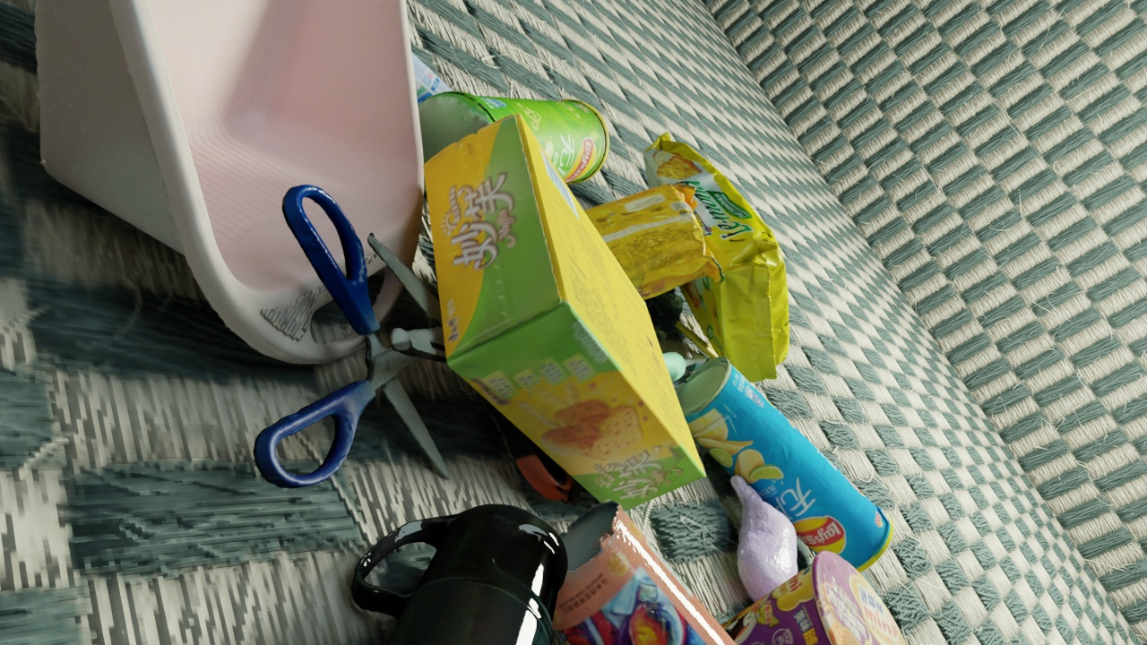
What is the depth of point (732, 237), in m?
0.774
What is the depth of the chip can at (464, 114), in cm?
61.1
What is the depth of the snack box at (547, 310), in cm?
49.9
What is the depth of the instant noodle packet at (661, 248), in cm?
69.6
